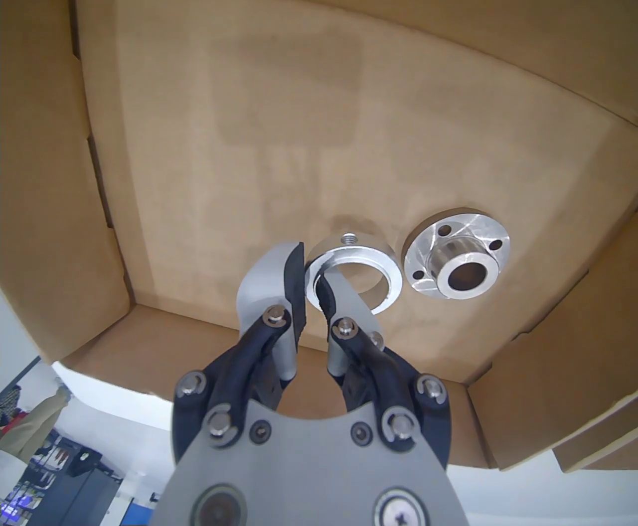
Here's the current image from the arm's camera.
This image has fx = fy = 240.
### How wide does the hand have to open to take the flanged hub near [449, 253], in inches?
around 2.3 inches

